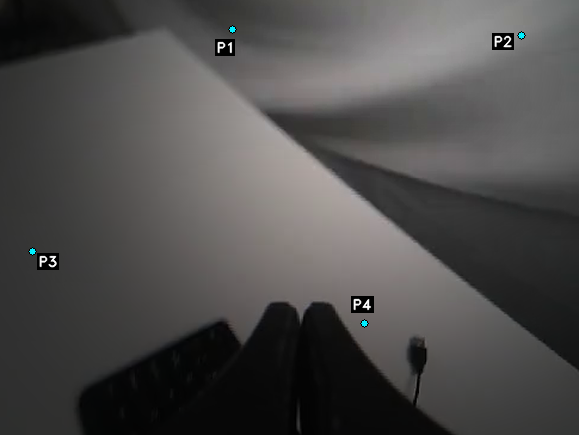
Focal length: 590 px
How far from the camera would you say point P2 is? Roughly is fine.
~657 mm
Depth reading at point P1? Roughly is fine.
~997 mm
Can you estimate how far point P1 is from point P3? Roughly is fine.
~548 mm
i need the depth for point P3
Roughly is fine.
~613 mm
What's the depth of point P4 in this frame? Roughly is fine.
~577 mm
